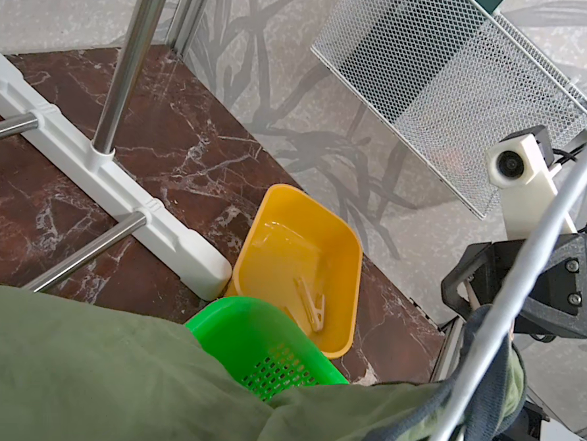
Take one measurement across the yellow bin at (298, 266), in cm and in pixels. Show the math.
True size: about 17.7 cm
Opposite edges: (249, 234), (357, 300)
Size in pixels = sqrt((357 - 249)^2 + (300 - 234)^2) = 127 px
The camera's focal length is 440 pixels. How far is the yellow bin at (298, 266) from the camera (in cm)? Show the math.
Depth = focal length * true size / size in pixels = 440 * 17.7 / 127 = 61.3 cm
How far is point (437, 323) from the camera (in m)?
0.843
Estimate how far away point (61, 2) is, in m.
0.630
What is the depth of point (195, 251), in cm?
50.4
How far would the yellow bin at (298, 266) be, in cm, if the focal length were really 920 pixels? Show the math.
Depth = focal length * true size / size in pixels = 920 * 17.7 / 127 = 128.2 cm
